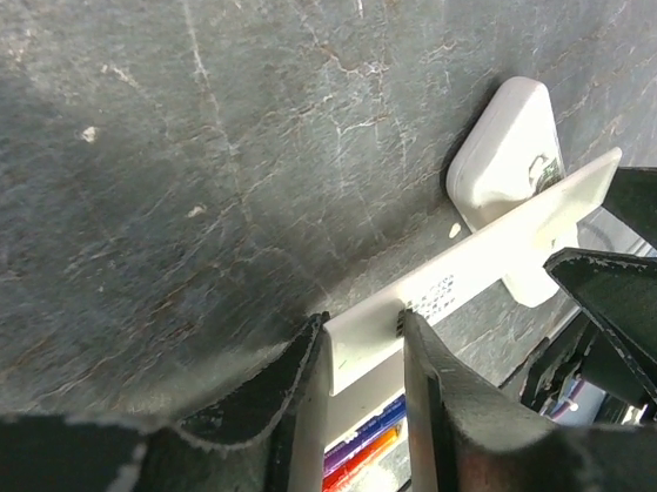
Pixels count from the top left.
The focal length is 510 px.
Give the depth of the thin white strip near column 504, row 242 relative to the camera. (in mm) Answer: 169mm
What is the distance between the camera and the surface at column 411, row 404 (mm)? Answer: 110mm
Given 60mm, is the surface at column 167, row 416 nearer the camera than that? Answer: no
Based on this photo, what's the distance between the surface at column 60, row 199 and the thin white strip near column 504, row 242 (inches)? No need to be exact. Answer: 5in
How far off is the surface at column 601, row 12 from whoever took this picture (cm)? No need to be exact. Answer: 21cm
